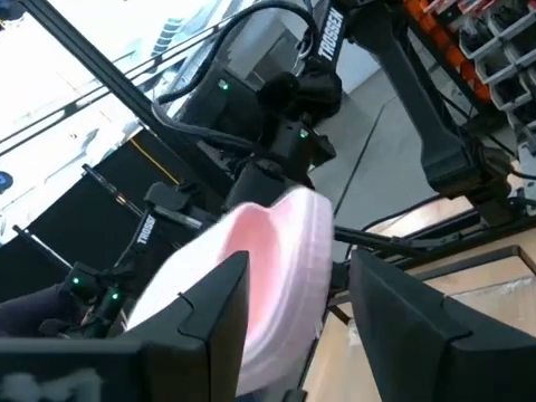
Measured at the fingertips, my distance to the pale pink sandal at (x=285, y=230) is 2 inches.
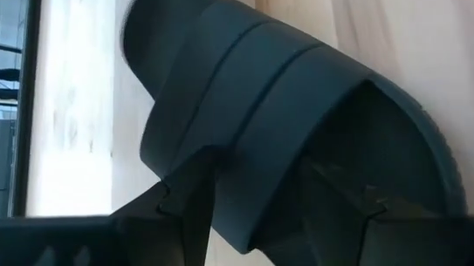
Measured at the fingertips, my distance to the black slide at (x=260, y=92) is 1 inch.
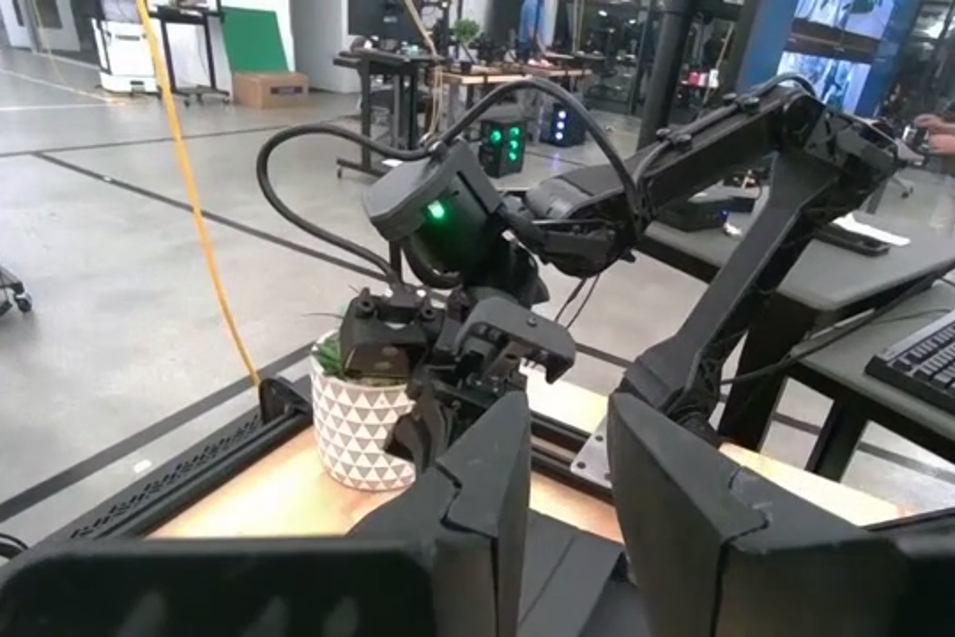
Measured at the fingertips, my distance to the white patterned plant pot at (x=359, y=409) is 18 inches.
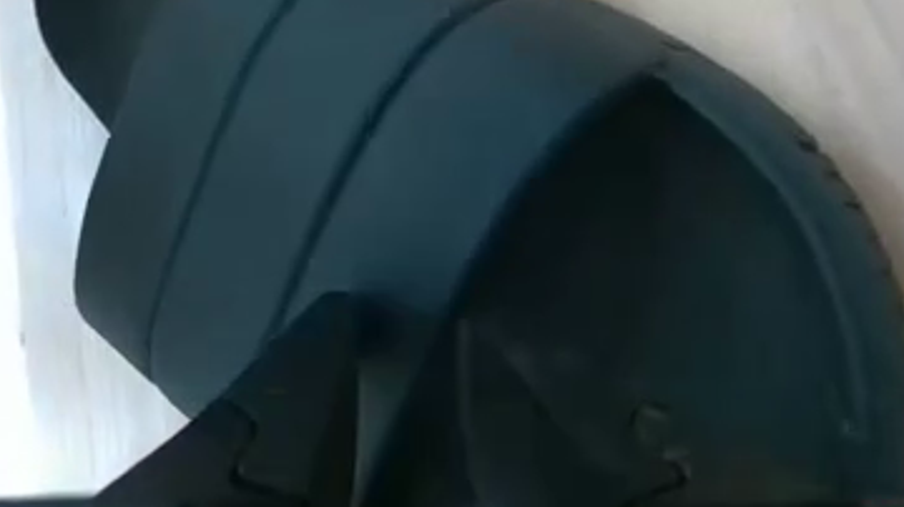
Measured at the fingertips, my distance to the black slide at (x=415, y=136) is 1 inch.
